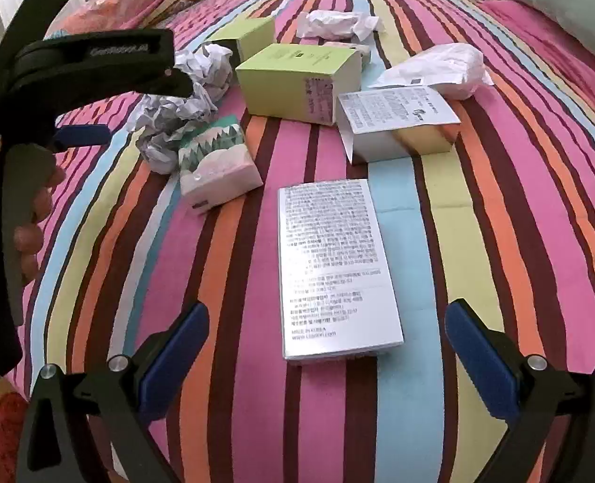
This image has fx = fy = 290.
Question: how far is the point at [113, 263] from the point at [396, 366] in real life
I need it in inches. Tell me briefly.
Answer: Somewhere around 7.6 inches.

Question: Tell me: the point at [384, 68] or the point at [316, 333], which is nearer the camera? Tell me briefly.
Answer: Should be the point at [316, 333].

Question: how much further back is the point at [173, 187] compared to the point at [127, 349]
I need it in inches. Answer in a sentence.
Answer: I'd say 2.5 inches.

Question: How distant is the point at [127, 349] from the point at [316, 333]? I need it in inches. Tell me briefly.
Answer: approx 4.8 inches

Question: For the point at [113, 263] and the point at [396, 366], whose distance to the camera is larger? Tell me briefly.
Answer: Looks like the point at [113, 263].

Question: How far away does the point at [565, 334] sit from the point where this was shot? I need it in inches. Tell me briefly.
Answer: 4.2 inches, roughly.

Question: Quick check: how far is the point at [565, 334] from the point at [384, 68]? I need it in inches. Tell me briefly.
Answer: Looks like 11.5 inches.

